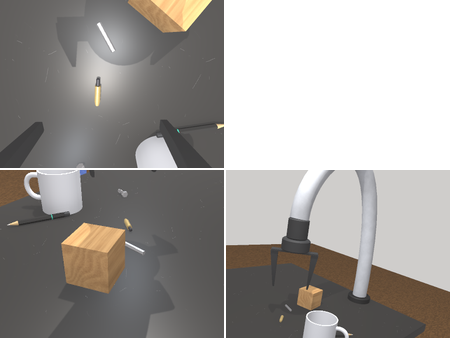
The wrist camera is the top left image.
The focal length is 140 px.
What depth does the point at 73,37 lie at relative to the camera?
0.600 ft

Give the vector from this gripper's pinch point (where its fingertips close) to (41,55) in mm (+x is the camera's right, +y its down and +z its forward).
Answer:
(-88, -73, 79)

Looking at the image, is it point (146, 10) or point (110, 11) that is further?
point (110, 11)

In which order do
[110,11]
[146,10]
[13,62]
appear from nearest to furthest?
1. [146,10]
2. [110,11]
3. [13,62]

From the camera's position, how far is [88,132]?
0.766ft

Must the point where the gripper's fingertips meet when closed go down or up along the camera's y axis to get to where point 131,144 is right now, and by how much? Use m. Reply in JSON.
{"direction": "down", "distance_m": 0.073}

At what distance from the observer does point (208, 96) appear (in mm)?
212

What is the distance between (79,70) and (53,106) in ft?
0.24

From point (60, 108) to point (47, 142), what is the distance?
7.3 cm

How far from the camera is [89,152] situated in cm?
24.8

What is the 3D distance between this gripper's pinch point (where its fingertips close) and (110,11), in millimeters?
138

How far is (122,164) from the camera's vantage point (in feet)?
0.84

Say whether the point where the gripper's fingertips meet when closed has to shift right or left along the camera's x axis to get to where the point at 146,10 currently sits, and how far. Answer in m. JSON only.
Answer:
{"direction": "right", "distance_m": 0.045}

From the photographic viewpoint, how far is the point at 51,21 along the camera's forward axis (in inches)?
6.94

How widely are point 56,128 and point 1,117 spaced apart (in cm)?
8.9

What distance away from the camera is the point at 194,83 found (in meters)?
0.20

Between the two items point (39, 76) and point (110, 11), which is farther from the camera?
point (39, 76)

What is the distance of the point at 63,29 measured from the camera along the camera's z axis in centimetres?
17.9

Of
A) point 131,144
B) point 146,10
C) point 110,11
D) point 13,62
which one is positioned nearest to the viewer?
point 146,10

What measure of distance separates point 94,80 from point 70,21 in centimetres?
8.4

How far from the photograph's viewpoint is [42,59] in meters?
0.19

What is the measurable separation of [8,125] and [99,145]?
0.506 ft

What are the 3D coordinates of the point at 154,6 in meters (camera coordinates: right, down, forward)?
(0.038, -0.070, 0.124)

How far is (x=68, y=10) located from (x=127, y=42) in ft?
0.27

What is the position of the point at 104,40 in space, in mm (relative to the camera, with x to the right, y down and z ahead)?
(-9, -57, 181)

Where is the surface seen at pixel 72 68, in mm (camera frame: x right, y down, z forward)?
(-56, -23, 196)

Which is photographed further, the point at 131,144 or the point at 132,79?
the point at 131,144
